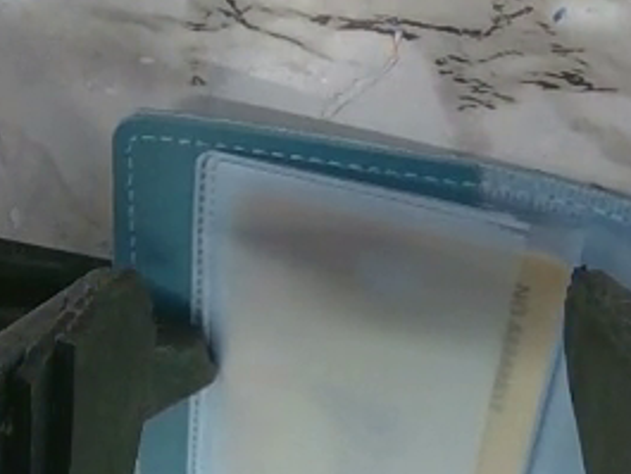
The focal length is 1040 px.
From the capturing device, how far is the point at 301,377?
0.186m

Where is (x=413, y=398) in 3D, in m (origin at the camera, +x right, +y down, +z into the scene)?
(0.017, 0.028, 0.181)

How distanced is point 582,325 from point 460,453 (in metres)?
0.056

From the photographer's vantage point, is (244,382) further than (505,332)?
Yes

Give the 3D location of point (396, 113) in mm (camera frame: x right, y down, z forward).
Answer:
(13, -20, 163)

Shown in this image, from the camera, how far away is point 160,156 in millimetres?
172

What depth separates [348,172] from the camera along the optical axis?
0.164 metres

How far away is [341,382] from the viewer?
0.605 ft

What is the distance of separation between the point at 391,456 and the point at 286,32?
78mm

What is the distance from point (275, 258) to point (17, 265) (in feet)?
0.135

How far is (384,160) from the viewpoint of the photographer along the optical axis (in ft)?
0.531

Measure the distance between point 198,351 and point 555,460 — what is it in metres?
0.065

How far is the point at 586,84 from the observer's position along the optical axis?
0.150m

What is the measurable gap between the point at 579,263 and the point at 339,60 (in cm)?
4.9

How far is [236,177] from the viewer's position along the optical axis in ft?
0.559

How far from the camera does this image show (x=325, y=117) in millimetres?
168

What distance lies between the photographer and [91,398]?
0.124 meters

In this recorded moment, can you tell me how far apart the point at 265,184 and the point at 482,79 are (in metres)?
0.039

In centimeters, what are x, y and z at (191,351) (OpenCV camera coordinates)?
(-2.1, 2.0, 18.5)
